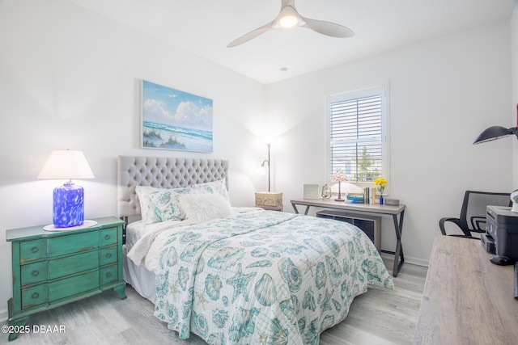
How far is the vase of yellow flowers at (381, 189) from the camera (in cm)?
343.3
